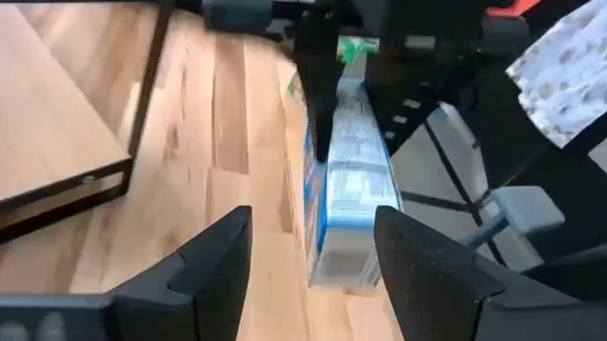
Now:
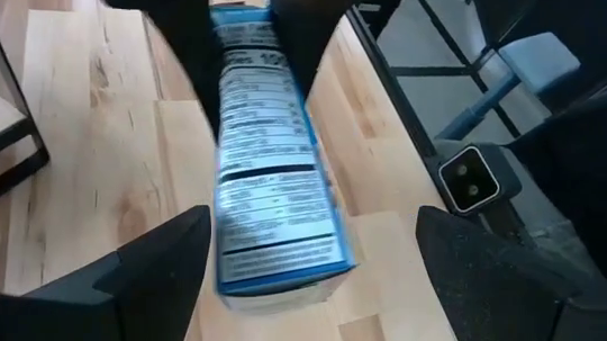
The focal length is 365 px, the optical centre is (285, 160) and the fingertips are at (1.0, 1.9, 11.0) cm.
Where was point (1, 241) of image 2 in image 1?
[81, 241]
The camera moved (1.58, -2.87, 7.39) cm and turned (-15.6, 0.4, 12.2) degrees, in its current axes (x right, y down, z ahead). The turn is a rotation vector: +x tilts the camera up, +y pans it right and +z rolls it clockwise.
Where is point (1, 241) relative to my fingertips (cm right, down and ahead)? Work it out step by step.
Same point in image 1: (81, 241)
Lens distortion: small
Corrected for the turn = (81, 241) rotated by (15.6, -0.4, -12.2) degrees = (96, 181)
Shift in x = 96 - 1 = 95 px
Pixels from centre = 96 - 285 = -189 px
Depth = (focal length * move right - pixels from centre * move ahead) / shift = (365 * 1.58 - (-189) * 7.39) / 95 = (576.7 - (-1396.71)) / 95 = 1973.41 / 95 = 20.8 cm
Right of the camera ~ -16.4 cm
Down from the camera ~ 4.7 cm
From the fingertips = (right, down, depth) - fingertips = (-16.4, 4.7, 20.8) - (1.0, 1.9, 11.0) = (-17.4, 2.8, 9.8) cm
Between the fingers? no
